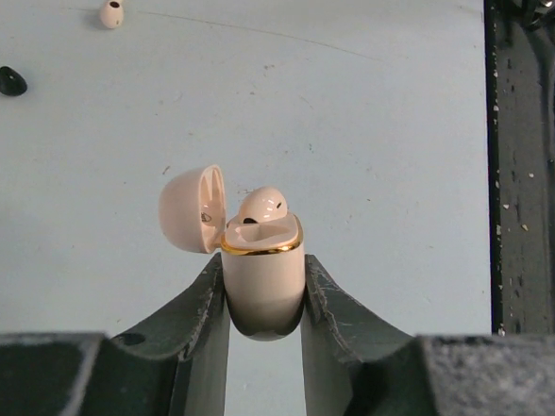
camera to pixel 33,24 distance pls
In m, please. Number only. 0.276
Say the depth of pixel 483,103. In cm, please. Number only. 33.6
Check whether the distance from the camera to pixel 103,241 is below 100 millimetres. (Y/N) N
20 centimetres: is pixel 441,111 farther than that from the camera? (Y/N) Y
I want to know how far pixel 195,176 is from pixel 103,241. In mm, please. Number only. 163
